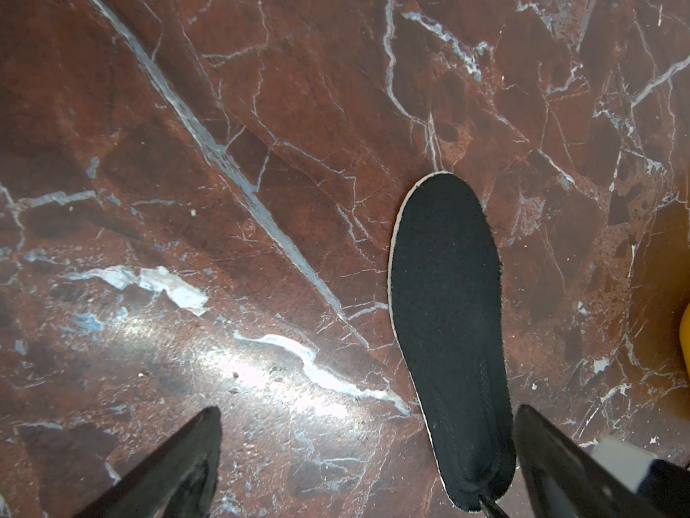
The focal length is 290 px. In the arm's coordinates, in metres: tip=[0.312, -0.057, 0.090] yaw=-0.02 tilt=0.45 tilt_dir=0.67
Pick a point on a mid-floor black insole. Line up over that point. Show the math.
Mid-floor black insole: at (444, 263)
Going straight down, the gripper lands at: (322, 324)
Error right in the image ≈ 0.076 m
Error up in the image ≈ 0.031 m
Image right, in the arm's axes = (cos(yaw), sin(yaw)) = (cos(-0.02), sin(-0.02)) = (1.000, -0.020)
Image up, in the arm's axes = (-sin(yaw), cos(yaw)) = (0.020, 1.000)
Move = error right × image right + error up × image up = 0.076 × (1.000, -0.020) + 0.031 × (0.020, 1.000) = (0.077, 0.029) m
Target = tip + move = (0.312, -0.057) + (0.077, 0.029) = (0.389, -0.028) m
Length of the move = √(0.077² + 0.029²) = 0.082 m
Lined up before the move (within 0.02 m)? 0.082 ≥ 0.02, so no
